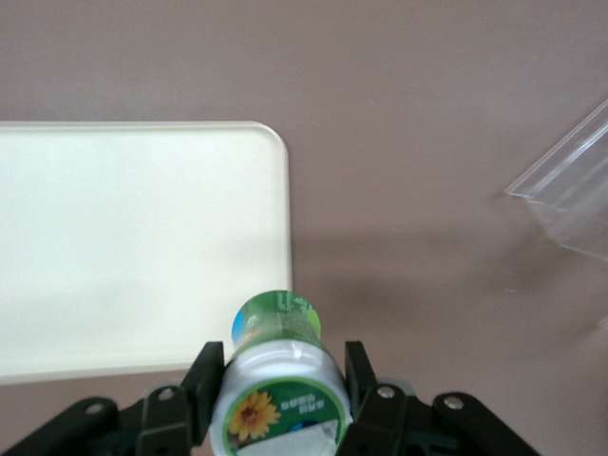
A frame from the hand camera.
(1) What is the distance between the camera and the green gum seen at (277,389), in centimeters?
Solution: about 13.2 centimeters
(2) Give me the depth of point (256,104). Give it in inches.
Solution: about 15.3 inches
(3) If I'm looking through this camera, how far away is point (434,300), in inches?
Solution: about 17.9 inches
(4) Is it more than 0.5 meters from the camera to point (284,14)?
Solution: no
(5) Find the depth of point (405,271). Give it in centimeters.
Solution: about 44.3 centimeters
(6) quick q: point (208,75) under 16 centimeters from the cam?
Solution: no
